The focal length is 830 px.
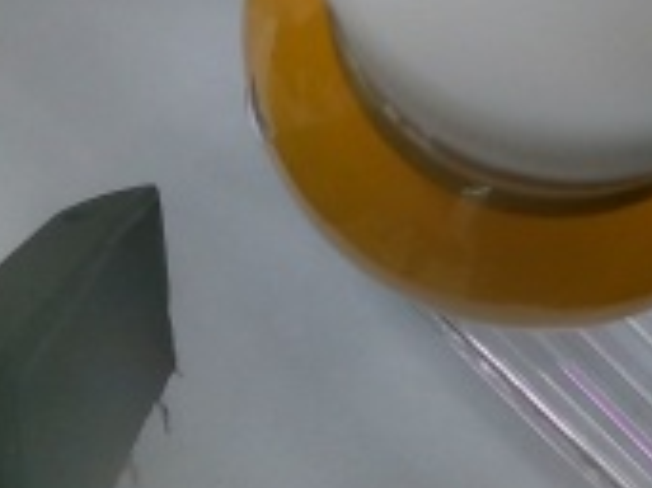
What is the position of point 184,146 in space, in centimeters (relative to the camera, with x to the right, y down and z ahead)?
(-3.6, -2.6, 22.0)

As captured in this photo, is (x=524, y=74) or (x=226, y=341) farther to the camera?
(x=226, y=341)

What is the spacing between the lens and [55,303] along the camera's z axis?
76 millimetres

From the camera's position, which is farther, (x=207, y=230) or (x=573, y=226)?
(x=207, y=230)

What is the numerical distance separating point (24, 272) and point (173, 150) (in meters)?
0.142

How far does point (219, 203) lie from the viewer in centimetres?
22.0

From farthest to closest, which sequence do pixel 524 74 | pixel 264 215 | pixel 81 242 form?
pixel 264 215
pixel 81 242
pixel 524 74

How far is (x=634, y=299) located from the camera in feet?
0.315

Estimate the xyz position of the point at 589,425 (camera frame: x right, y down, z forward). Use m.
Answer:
(0.066, 0.045, 0.205)

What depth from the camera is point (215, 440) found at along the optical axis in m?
0.225

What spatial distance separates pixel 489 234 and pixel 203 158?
0.459 ft

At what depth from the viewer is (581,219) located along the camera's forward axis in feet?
0.283

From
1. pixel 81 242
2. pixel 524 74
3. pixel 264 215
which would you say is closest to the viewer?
pixel 524 74

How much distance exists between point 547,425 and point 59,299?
15.9 centimetres

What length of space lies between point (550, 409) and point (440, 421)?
28mm

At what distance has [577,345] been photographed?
0.204 meters

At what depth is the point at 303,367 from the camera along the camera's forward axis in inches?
8.62

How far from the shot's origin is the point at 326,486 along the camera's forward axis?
220 millimetres

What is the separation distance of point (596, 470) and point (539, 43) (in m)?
0.183

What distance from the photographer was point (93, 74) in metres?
0.224

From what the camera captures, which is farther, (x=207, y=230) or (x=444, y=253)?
(x=207, y=230)

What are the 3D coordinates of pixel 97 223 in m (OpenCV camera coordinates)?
(-0.024, -0.002, 0.090)

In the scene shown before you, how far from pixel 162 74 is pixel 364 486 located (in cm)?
11.9
